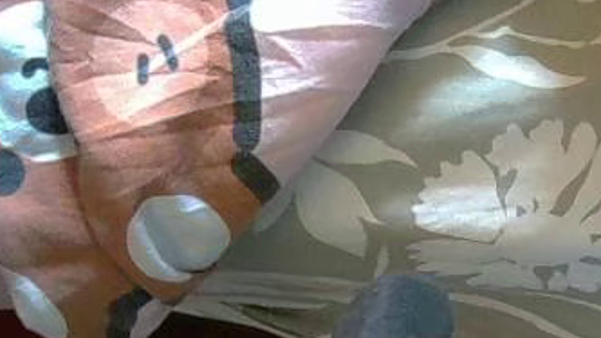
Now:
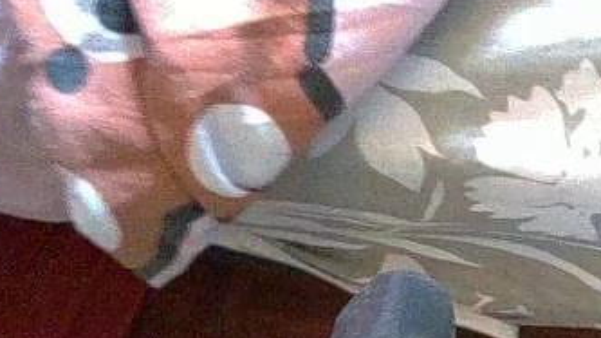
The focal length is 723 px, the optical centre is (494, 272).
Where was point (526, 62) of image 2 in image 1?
[454, 129]
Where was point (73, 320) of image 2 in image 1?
out of view
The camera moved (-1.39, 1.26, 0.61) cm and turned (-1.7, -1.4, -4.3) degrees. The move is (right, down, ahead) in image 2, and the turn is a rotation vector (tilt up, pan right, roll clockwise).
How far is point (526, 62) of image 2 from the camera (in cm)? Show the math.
In image 1: (454, 129)
Lens distortion: small
Without the rotation = (454, 129) rotated by (1.7, 1.4, 4.3) degrees = (483, 105)
Shift in x = 483 - 526 = -43 px
Pixels from centre = 483 - 494 = -11 px
Depth = (focal length × move right - pixels from centre × move ahead) / shift = (723 × (-1.39) - (-11) × 0.61) / (-43) = (-1004.97 - (-6.71)) / (-43) = -998.26 / (-43) = 23.2 cm
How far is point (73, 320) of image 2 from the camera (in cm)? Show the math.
In image 1: out of view, so can't triangulate
Depth by eye ≈ 57.8 cm
